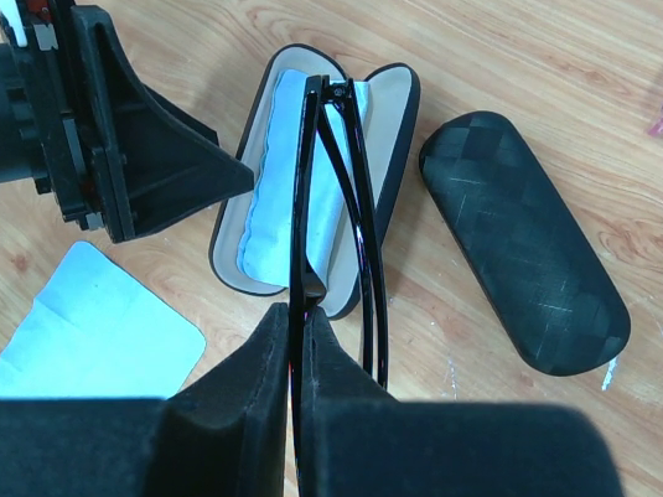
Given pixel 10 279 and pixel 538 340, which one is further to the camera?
pixel 10 279

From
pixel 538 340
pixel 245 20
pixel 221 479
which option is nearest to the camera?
pixel 221 479

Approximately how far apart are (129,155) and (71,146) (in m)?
0.026

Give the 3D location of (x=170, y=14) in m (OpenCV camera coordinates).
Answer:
(-0.125, -0.182, 0.371)

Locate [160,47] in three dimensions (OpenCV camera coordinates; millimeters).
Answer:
(-132, -155, 368)

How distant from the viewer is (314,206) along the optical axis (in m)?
0.304

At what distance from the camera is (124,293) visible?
0.347 m

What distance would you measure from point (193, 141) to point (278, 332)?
0.509 ft

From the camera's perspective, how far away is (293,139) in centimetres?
31.6

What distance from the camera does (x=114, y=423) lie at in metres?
0.032

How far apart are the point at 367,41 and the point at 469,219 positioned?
152mm

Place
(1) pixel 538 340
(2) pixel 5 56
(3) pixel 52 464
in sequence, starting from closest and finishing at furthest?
(3) pixel 52 464
(2) pixel 5 56
(1) pixel 538 340

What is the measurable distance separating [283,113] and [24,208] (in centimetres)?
22.8

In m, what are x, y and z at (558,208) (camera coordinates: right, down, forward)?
(0.123, -0.021, 0.263)

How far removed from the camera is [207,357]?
33.0 cm

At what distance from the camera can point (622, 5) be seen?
307mm

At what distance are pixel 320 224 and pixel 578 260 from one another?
14.6 cm

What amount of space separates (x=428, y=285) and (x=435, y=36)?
0.552 feet

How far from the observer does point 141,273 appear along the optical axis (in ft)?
1.137

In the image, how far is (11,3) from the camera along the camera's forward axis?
0.567ft

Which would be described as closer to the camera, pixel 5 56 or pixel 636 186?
pixel 5 56

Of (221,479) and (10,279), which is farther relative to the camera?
(10,279)

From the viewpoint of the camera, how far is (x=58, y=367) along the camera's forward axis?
349mm
